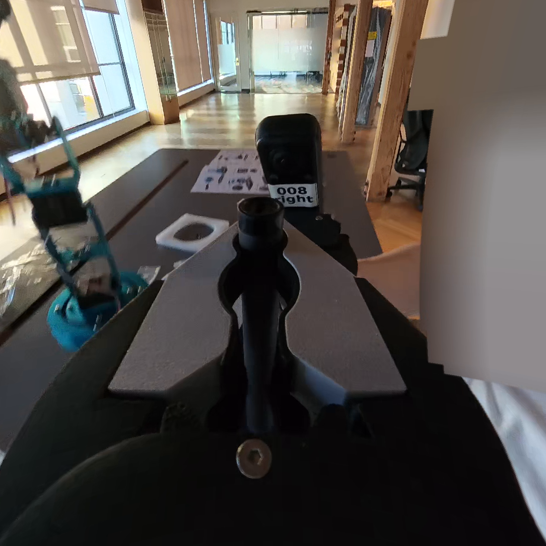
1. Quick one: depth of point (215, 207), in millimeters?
About 759 millimetres.
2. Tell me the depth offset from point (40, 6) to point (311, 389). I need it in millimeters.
I'd say -3493 millimetres.
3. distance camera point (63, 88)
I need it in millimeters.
About 4165 millimetres from the camera.
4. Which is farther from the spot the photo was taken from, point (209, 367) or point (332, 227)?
It's point (332, 227).
